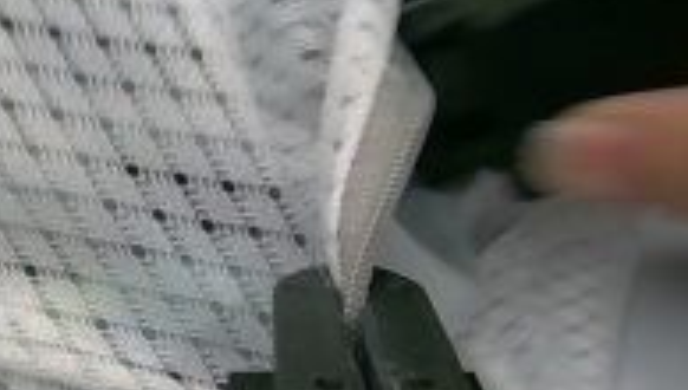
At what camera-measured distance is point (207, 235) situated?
114 millimetres

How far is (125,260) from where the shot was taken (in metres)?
0.117

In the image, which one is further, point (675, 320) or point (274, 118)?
point (675, 320)

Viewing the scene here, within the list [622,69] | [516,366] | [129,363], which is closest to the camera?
[129,363]

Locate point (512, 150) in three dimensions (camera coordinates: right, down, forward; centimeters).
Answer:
(2.9, -0.7, 14.2)

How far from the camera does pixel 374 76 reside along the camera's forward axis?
0.354 ft

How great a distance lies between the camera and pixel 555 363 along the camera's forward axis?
0.175 meters

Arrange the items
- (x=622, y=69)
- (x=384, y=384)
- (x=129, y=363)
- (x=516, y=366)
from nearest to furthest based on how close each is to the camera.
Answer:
(x=384, y=384) < (x=129, y=363) < (x=622, y=69) < (x=516, y=366)

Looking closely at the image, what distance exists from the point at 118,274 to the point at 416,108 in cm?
5.2

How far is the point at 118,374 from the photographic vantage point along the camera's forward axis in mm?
109

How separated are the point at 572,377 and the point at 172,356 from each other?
0.099 metres

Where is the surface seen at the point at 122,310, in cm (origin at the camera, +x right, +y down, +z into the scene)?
(-3.5, 1.8, 11.6)

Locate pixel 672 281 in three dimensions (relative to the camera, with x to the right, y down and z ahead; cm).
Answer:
(7.9, 2.2, 19.4)

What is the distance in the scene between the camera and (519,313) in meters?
0.181

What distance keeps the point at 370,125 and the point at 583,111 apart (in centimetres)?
4.5

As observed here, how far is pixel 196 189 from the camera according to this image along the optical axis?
11.3 centimetres

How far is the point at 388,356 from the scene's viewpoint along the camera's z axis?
0.081 m

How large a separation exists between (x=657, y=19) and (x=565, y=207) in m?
0.072

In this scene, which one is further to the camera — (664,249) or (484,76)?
(664,249)

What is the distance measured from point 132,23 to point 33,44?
0.054 feet

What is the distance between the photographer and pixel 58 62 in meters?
0.115

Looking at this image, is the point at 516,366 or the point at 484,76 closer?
the point at 484,76
